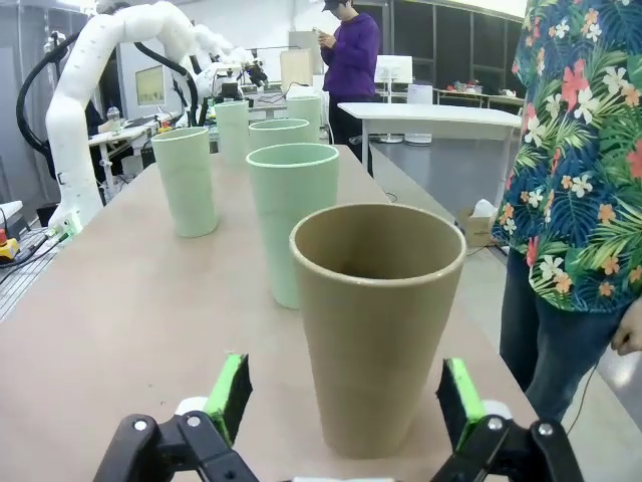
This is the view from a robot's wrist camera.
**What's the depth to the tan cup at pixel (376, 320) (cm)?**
~14.5 centimetres

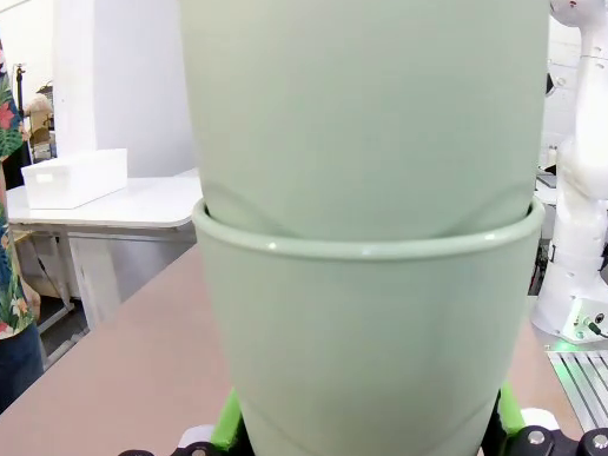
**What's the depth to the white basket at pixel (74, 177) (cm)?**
~123.1 centimetres

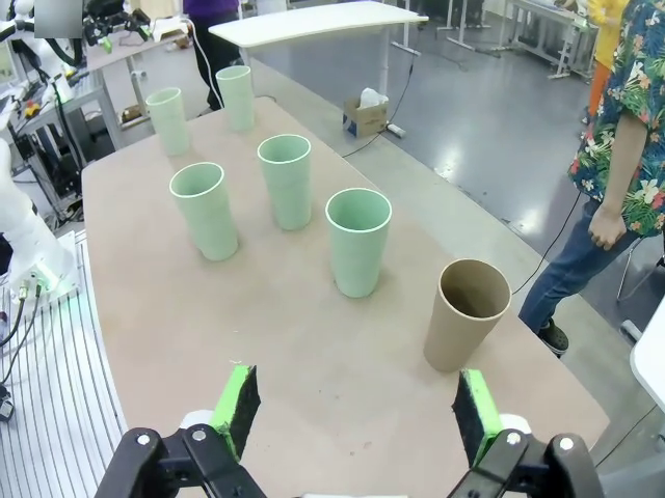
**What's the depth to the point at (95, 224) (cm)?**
~71.7 centimetres

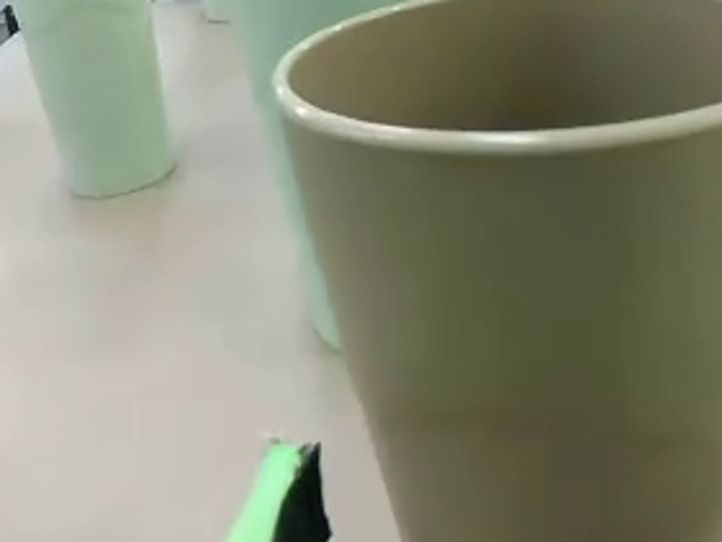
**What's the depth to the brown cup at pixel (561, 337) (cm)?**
~11.5 centimetres

